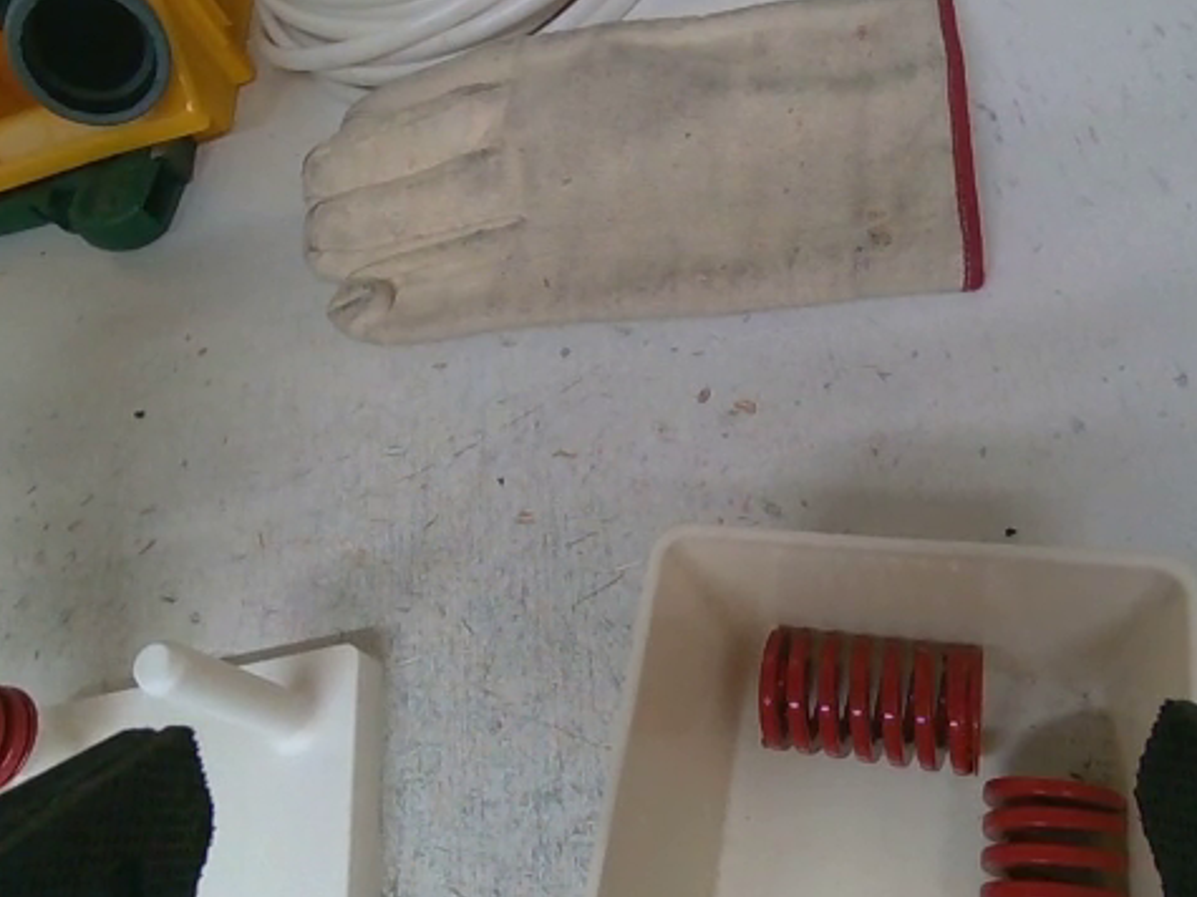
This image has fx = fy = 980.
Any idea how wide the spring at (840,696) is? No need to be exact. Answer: Roughly 3 centimeters
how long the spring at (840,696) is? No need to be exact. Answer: Roughly 5 centimeters
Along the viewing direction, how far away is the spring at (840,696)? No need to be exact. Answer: Roughly 24 centimeters
